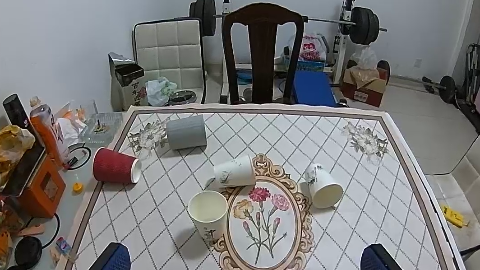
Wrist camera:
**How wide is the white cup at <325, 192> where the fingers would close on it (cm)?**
That'd be about 6.5cm.

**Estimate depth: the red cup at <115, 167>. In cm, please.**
Roughly 62.8cm from the viewpoint.

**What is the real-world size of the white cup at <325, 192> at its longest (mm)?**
Roughly 104mm at its longest.

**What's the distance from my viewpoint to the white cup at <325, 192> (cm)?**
The camera is 59.3cm from the white cup at <325, 192>.

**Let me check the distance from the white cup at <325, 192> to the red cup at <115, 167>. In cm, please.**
My estimate is 49.8cm.

